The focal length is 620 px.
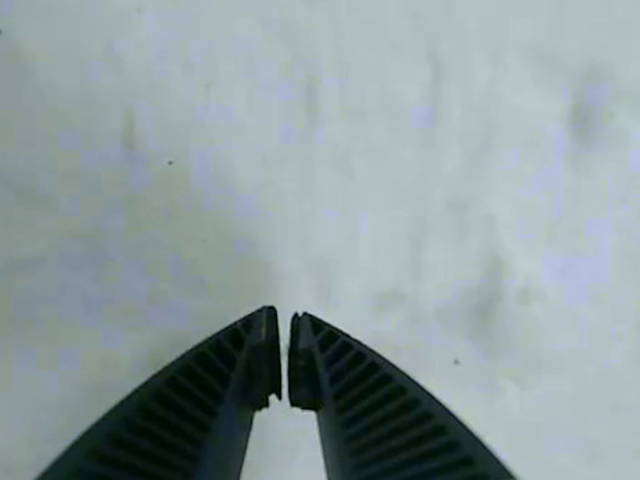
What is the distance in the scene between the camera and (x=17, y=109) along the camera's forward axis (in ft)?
0.407

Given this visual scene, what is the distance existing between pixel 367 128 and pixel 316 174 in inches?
0.56

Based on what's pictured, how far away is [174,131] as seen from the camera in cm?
12.7

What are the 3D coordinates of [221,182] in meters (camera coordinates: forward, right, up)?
(0.130, -0.021, 0.012)

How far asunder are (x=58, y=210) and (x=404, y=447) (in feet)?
0.274

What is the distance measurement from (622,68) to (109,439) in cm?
12.4

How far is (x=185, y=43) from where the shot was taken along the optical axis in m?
0.125

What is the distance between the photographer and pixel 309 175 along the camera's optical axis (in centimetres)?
13.1

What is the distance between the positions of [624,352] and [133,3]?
0.130 m

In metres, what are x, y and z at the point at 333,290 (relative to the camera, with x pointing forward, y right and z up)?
(0.135, 0.003, -0.011)

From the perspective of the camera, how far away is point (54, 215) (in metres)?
0.128

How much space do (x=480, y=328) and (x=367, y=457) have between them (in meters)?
0.058

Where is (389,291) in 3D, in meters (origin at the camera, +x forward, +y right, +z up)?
(0.136, 0.015, -0.011)

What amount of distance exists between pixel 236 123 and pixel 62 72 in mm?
35

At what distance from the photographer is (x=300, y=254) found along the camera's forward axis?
0.437 ft

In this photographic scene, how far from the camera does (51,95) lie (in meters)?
0.124

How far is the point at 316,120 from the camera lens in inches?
5.10

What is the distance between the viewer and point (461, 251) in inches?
5.36
